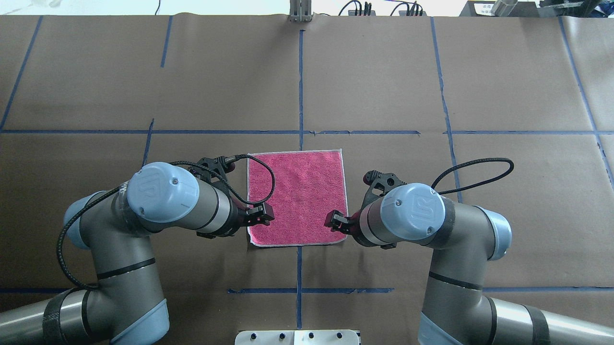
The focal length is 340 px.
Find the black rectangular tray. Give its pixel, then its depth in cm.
(472, 8), 110.4 cm
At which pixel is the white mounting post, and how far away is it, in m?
(297, 337), 0.690 m
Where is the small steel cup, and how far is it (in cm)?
(501, 8), 107.7 cm
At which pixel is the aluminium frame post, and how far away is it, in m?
(300, 11), 0.991 m
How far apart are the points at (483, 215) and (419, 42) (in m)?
0.692
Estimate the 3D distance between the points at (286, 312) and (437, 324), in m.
0.366
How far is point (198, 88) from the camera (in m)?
0.942
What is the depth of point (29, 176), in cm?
85.0
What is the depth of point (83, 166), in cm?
85.7
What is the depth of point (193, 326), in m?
0.730
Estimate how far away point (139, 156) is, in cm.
86.2
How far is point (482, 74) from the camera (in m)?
0.971
